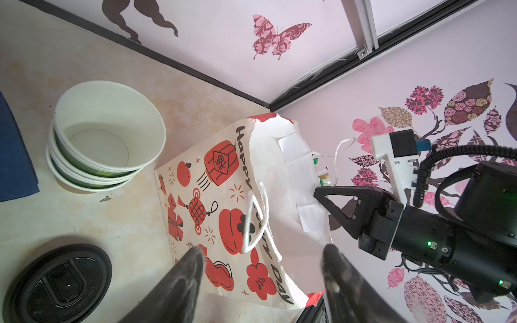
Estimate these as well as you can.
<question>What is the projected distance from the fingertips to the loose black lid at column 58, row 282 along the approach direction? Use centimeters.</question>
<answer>roughly 6.7 cm</answer>
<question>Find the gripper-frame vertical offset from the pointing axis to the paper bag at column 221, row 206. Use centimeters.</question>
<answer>down: 6.8 cm</answer>
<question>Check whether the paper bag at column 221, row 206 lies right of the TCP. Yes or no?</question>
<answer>no</answer>
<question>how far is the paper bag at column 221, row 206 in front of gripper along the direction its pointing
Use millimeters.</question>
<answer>roughly 112 mm</answer>
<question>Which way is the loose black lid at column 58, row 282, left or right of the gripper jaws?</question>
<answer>left</answer>
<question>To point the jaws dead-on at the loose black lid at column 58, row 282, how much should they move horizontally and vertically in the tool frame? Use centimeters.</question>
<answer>left: 23.4 cm, then down: 13.2 cm</answer>
